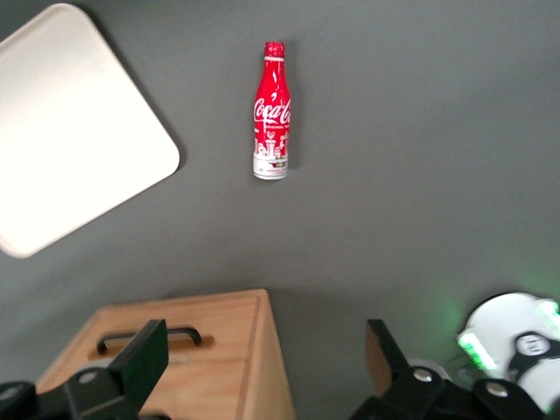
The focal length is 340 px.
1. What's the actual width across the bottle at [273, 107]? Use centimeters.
5.0 centimeters
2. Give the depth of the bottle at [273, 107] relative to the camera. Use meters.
0.458 meters
